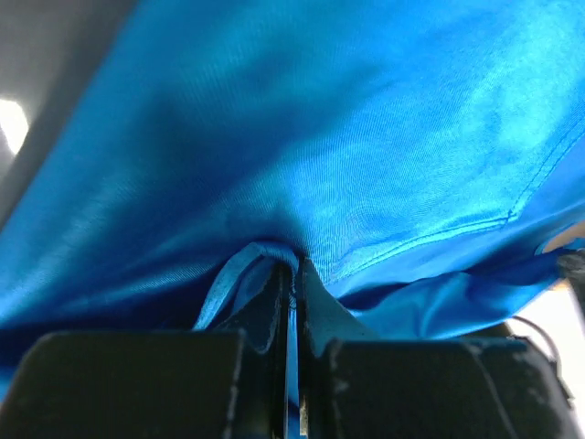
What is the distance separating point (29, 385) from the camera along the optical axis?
0.030 m

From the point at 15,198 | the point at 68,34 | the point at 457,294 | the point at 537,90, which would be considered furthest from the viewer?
the point at 457,294

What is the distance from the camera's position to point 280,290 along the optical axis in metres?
0.108

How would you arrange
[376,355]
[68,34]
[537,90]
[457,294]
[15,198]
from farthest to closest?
[457,294] > [537,90] > [15,198] > [68,34] > [376,355]

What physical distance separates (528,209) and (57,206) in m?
0.226

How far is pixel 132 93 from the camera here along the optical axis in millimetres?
75

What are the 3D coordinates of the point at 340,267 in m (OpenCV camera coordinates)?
(0.020, 0.022, 0.169)

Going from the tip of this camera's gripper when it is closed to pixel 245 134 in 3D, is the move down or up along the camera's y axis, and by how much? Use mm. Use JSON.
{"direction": "up", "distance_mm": 42}

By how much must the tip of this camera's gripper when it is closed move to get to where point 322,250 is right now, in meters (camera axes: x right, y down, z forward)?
(0.012, -0.007, 0.000)

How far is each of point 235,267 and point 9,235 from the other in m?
0.065

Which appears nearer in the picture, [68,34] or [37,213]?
[68,34]

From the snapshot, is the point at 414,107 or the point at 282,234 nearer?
the point at 414,107

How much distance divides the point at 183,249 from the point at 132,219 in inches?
0.95

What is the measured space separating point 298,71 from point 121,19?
39mm

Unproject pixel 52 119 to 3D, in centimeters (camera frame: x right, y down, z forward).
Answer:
(-5.1, -2.1, 7.3)

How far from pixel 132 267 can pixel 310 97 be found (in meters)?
0.079

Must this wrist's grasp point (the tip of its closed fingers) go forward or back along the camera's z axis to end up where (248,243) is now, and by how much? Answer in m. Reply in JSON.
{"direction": "back", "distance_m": 0.018}

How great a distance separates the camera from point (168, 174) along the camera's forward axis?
0.095m

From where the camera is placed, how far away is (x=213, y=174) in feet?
0.335

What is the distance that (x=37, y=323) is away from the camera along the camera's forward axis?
0.116 meters

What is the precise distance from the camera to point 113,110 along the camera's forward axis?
7.6 centimetres

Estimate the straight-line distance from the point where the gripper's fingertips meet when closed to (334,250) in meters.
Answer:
0.019

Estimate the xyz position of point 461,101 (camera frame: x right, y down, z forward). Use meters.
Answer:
(0.055, -0.040, 0.119)

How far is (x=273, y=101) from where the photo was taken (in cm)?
9.0

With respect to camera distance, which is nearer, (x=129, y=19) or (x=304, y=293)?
(x=129, y=19)

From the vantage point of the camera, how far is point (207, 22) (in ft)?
0.227

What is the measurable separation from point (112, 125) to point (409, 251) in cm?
14.8
